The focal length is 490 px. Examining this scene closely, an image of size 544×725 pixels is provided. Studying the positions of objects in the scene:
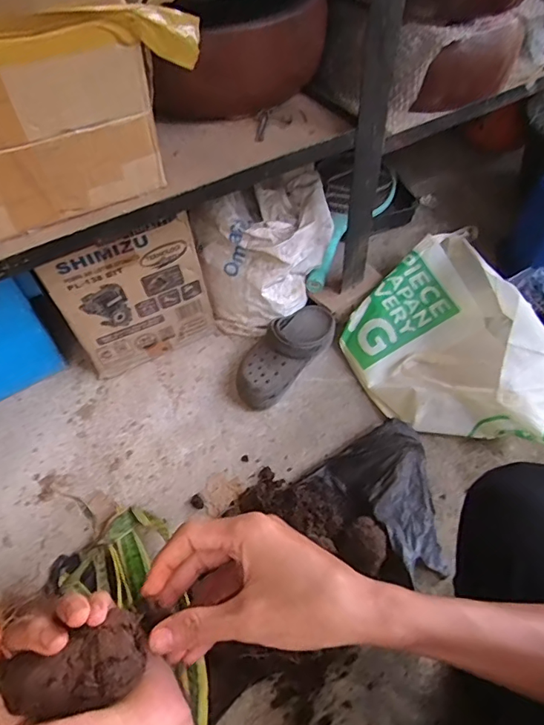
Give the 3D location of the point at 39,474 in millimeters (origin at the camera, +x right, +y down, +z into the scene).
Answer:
(-397, 192, 844)

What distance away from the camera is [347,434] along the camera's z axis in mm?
846

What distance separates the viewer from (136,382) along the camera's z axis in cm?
94.6

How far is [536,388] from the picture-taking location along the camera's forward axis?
29.17 inches

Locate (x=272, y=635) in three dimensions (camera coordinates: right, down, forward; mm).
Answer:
(0, 147, 264)

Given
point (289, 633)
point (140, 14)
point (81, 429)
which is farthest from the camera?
point (81, 429)

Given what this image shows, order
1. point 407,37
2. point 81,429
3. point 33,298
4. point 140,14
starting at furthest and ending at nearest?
1. point 81,429
2. point 33,298
3. point 407,37
4. point 140,14

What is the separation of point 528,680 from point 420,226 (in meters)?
1.019

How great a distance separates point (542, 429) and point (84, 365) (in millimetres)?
828

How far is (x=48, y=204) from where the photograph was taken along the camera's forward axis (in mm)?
558

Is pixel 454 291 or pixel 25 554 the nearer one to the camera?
pixel 25 554

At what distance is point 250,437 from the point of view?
0.863 metres

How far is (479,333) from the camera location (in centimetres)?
91.6

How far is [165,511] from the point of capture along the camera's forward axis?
79.5 cm

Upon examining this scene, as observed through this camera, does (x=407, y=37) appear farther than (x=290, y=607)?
Yes

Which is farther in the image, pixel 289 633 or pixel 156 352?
pixel 156 352

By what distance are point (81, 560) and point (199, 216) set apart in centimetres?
60.1

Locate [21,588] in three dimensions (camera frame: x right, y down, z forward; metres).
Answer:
(-0.373, 0.337, 0.739)

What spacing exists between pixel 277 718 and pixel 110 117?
756 millimetres

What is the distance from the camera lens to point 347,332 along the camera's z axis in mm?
937

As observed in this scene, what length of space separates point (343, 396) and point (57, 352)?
0.543 metres

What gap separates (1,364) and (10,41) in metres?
0.591

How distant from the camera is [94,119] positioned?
0.519m
